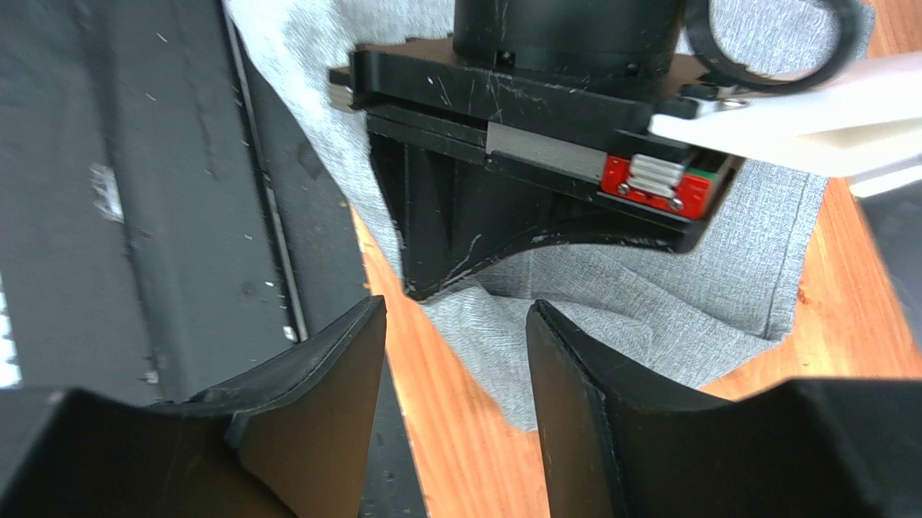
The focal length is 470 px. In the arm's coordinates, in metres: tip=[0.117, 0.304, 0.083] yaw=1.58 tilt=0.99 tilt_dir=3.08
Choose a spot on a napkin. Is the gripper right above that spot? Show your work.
Napkin: at (670, 280)
Spot straight below the gripper: (441, 310)
Error right in the picture ≈ 0.112 m
Error up in the picture ≈ 0.013 m
Picture right, in the arm's axes = (cos(yaw), sin(yaw)) = (cos(1.58), sin(1.58)) = (-0.009, 1.000)
Picture up, in the arm's axes = (-sin(yaw), cos(yaw)) = (-1.000, -0.009)
Move = error right × picture right + error up × picture up = 0.112 × (-0.009, 1.000) + 0.013 × (-1.000, -0.009) = (-0.014, 0.112) m
Target = tip + move = (0.117, 0.304) + (-0.014, 0.112) = (0.103, 0.416) m
Distance to move = √((-0.014)² + 0.112²) = 0.113 m
Lined up (within 0.02 m)? 0.113 ≥ 0.02, so no
